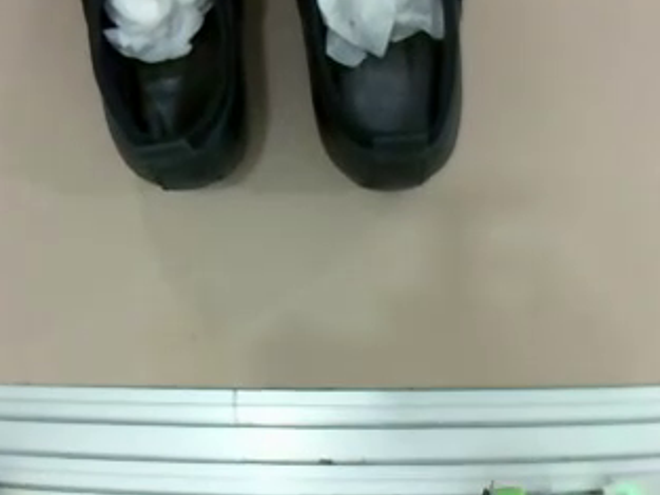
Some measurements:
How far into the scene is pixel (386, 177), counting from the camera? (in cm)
That's 36.8 centimeters.
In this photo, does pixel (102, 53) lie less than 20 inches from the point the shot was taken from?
Yep.
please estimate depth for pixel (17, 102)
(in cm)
It's roughly 42.6 centimeters from the lens.
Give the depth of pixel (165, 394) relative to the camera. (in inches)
The camera is 22.4 inches from pixel (165, 394).
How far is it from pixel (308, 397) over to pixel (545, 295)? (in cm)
It's about 21.4 centimeters.
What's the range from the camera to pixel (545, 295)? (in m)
It's roughly 0.432 meters from the lens.
